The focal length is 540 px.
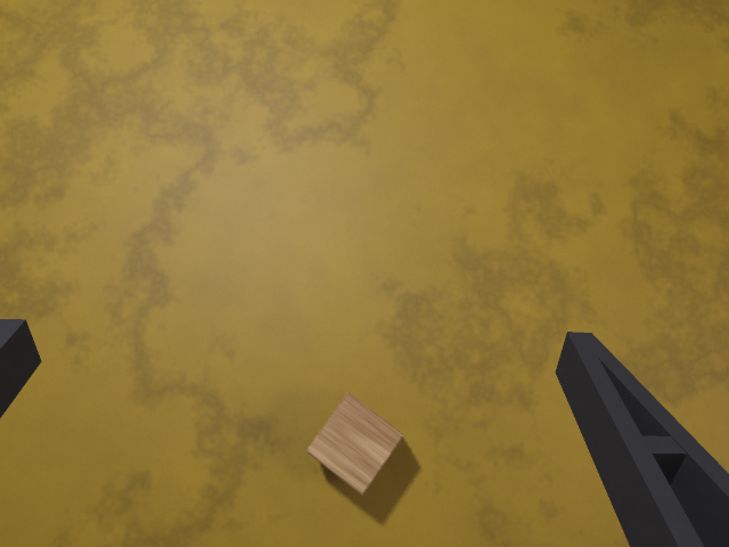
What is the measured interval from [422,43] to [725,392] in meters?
0.301

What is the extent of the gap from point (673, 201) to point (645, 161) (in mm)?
32

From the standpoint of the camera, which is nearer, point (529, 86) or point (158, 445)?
point (158, 445)

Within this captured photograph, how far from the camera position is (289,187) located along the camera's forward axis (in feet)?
1.172

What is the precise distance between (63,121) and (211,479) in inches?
9.91

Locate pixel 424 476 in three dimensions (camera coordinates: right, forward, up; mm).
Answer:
(36, 328, -122)

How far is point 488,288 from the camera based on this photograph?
1.143 ft

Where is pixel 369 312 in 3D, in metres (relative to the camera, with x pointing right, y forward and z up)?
(0.003, 0.344, -0.025)

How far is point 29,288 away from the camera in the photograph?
342mm

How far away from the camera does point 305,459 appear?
328 mm

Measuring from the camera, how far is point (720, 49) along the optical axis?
0.382 m

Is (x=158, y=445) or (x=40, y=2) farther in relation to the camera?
(x=40, y=2)

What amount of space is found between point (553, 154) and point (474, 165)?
5.4 cm

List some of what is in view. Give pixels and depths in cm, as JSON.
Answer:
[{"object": "cube", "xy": [354, 442], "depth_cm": 29.4}]

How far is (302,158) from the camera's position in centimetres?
36.1

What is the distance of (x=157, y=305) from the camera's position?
0.342 metres

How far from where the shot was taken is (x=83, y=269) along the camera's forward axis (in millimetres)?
345

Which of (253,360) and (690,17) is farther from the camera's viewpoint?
(690,17)
